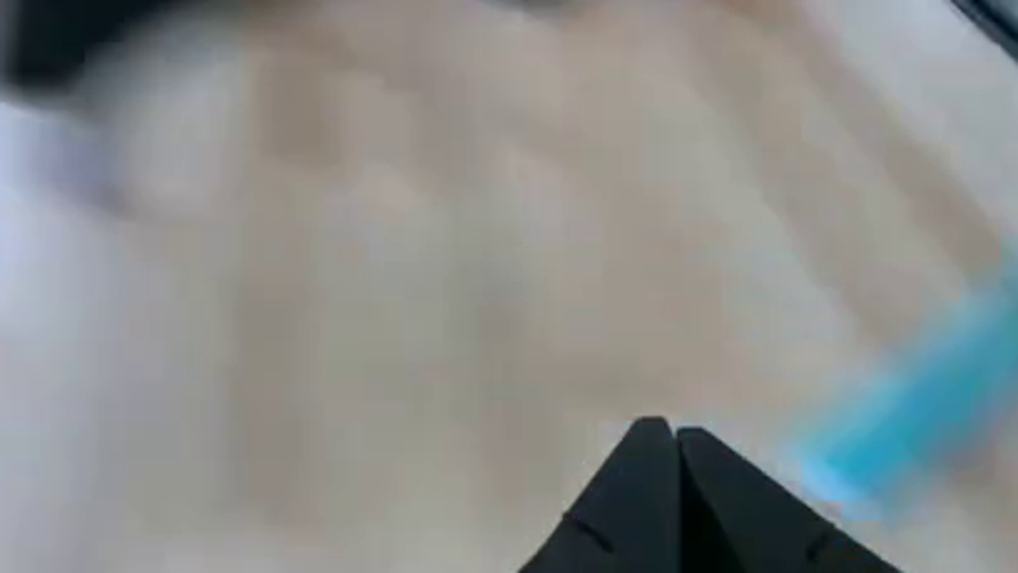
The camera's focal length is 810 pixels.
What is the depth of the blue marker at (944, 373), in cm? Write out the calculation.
Real size ≈ 3.0 cm
Edges: (919, 342), (983, 421)
Size in pixels = sqrt((983 - 919)^2 + (421 - 342)^2) = 102 px
Depth = focal length * real size / size in pixels = 810 * 3.0 / 102 = 23.8 cm
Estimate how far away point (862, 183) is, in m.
0.298
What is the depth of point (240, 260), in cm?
27.8
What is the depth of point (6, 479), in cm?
22.5
